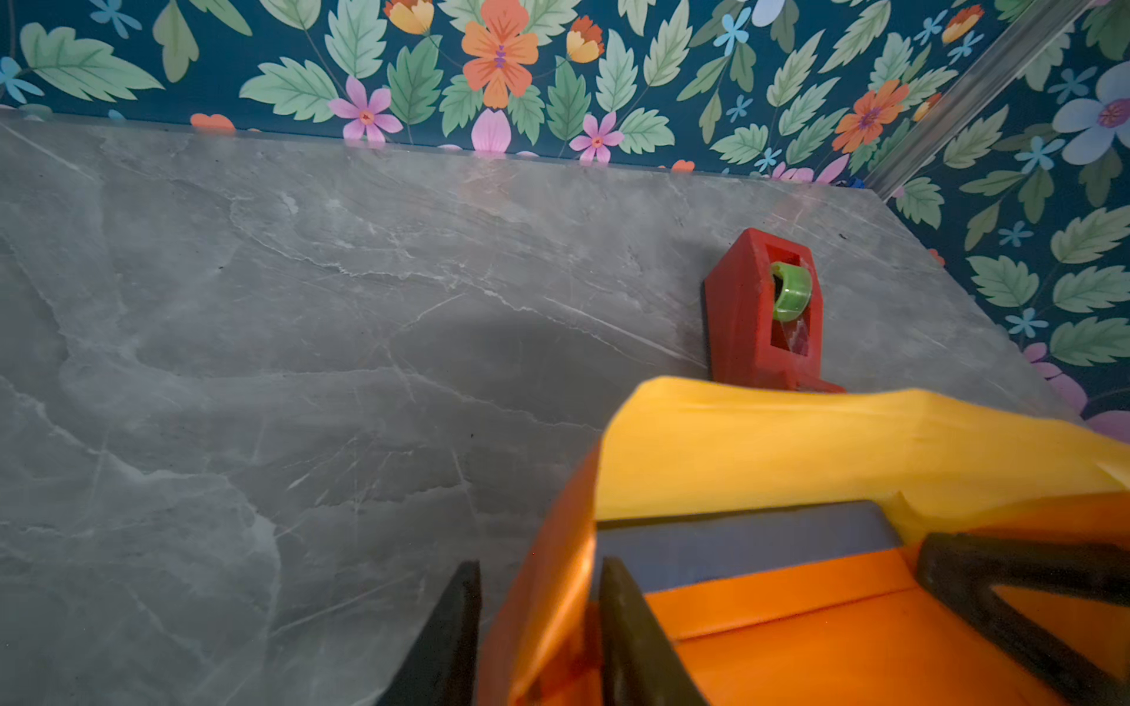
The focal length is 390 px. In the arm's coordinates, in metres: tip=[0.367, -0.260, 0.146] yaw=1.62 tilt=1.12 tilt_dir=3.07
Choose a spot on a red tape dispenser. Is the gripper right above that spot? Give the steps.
Red tape dispenser: at (763, 300)
Going straight down, the gripper lands at: (477, 631)
Offset right in the picture ≈ 0.182 m
Offset up in the picture ≈ 0.184 m
Picture right, in the arm's axes = (cos(yaw), sin(yaw)) = (cos(1.62), sin(1.62)) = (-0.049, 0.999)
Picture up, in the arm's axes = (-sin(yaw), cos(yaw)) = (-0.999, -0.049)
Move = offset right × picture right + offset up × picture up = 0.182 × (-0.049, 0.999) + 0.184 × (-0.999, -0.049) = (-0.193, 0.173) m
New position = tip + move = (0.367, -0.260) + (-0.193, 0.173) = (0.174, -0.087) m
Distance to move = √((-0.193)² + 0.173²) = 0.259 m
Lined up (within 0.02 m)? 0.259 ≥ 0.02, so no
